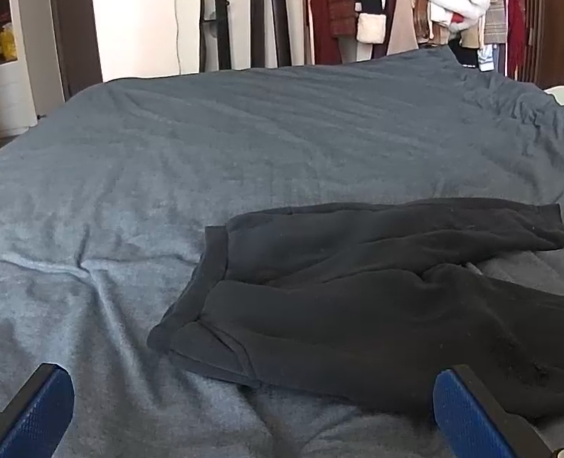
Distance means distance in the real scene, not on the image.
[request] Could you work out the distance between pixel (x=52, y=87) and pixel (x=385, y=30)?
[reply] 3.007 meters
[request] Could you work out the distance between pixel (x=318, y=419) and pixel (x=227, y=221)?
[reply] 0.341 meters
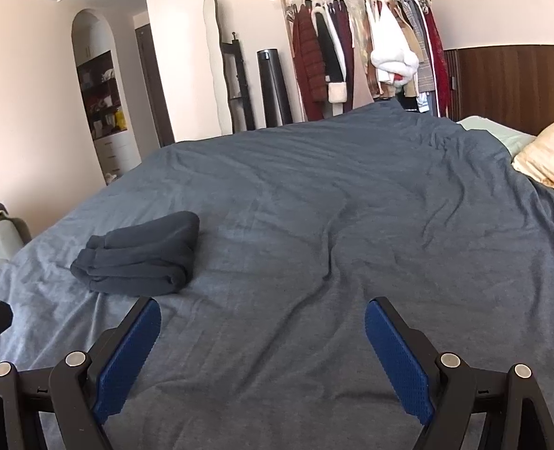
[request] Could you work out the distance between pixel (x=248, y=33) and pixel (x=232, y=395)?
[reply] 2.119 meters
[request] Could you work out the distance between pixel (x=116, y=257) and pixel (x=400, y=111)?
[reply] 1.527 meters
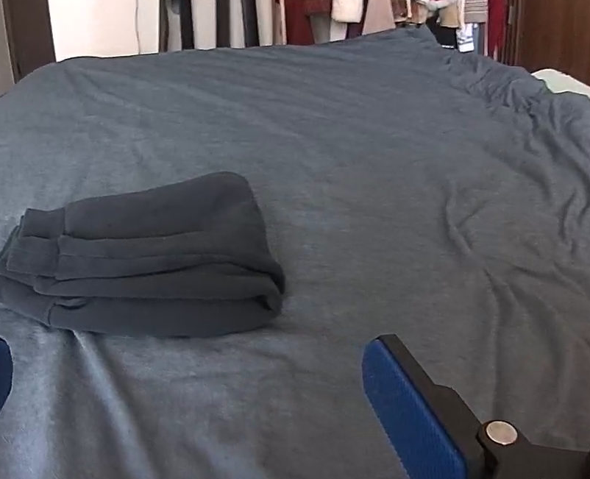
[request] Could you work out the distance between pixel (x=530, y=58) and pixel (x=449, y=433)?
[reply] 1.963 meters
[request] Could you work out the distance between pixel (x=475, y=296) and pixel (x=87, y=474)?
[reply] 0.386 meters
